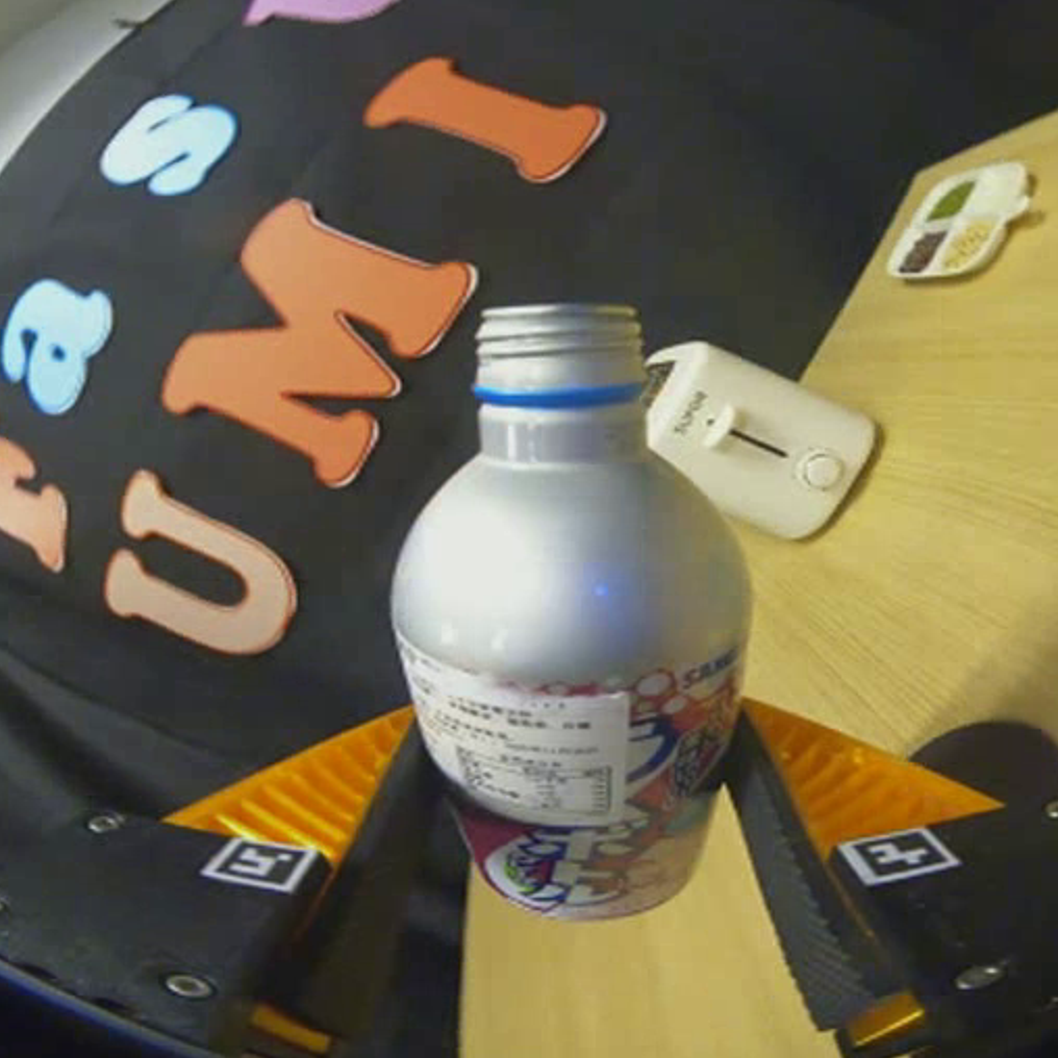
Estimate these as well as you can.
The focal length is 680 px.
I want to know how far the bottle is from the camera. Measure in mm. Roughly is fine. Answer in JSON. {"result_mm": 94}
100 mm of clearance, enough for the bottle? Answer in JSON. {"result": true}
